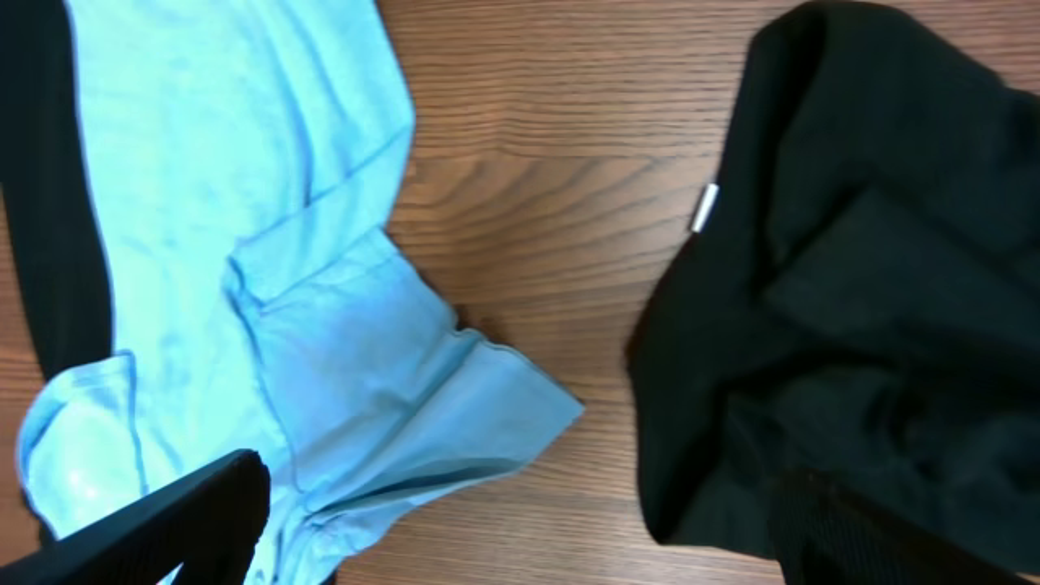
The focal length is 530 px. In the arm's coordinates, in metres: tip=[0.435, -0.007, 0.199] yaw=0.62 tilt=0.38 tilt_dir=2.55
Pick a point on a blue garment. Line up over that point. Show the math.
Blue garment: pixel (294, 356)
Spot straight below the gripper: (570, 316)
Error right in the picture ≈ -0.158 m
Error up in the picture ≈ -0.025 m
Picture right, in the arm's axes = (cos(yaw), sin(yaw)) = (cos(0.62), sin(0.62)) = (0.814, 0.581)
Picture up, in the arm's axes = (-sin(yaw), cos(yaw)) = (-0.581, 0.814)
Move = error right · picture right + error up · picture up = -0.158 · (0.814, 0.581) + (-0.025) · (-0.581, 0.814) = (-0.114, -0.112) m
Goal = tip + move = (0.435, -0.007) + (-0.114, -0.112) = (0.321, -0.119) m
Length of the move = √((-0.114)² + (-0.112)²) = 0.160 m
Lined up before the move (within 0.02 m)? 0.160 ≥ 0.02, so no
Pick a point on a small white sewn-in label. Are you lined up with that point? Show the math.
Small white sewn-in label: pixel (706, 202)
Spot straight below the gripper: (570, 316)
Error right in the picture ≈ 0.070 m
Error up in the picture ≈ 0.063 m
Picture right, in the arm's axes = (cos(yaw), sin(yaw)) = (cos(0.62), sin(0.62)) = (0.814, 0.581)
Picture up, in the arm's axes = (-sin(yaw), cos(yaw)) = (-0.581, 0.814)
Move = error right · picture right + error up · picture up = 0.070 · (0.814, 0.581) + 0.063 · (-0.581, 0.814) = (0.020, 0.092) m
Goal = tip + move = (0.435, -0.007) + (0.020, 0.092) = (0.455, 0.085) m
Length of the move = √(0.020² + 0.092²) = 0.094 m
Lined up (within 0.02 m)? 0.094 ≥ 0.02, so no
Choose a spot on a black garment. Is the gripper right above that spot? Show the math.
Black garment: pixel (836, 348)
Spot straight below the gripper: (570, 316)
Error right in the picture ≈ 0.136 m
Error up in the picture ≈ -0.010 m
Picture right, in the arm's axes = (cos(yaw), sin(yaw)) = (cos(0.62), sin(0.62)) = (0.814, 0.581)
Picture up, in the arm's axes = (-sin(yaw), cos(yaw)) = (-0.581, 0.814)
Move = error right · picture right + error up · picture up = 0.136 · (0.814, 0.581) + (-0.010) · (-0.581, 0.814) = (0.117, 0.071) m
Goal = tip + move = (0.435, -0.007) + (0.117, 0.071) = (0.552, 0.064) m
Length of the move = √(0.117² + 0.071²) = 0.137 m
Lined up (within 0.02 m)? 0.137 ≥ 0.02, so no
